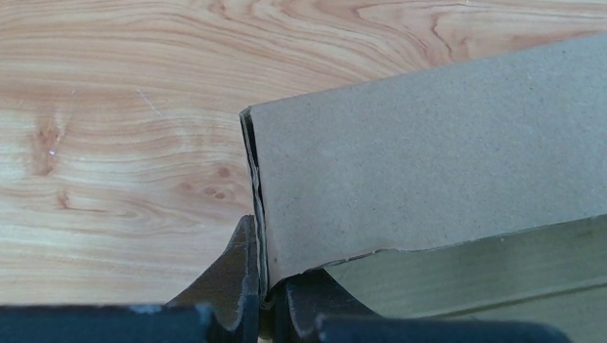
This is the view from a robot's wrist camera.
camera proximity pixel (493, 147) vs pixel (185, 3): pixel (493, 147)
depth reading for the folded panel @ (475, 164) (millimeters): 103
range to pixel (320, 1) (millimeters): 225
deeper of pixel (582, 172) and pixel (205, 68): pixel (205, 68)
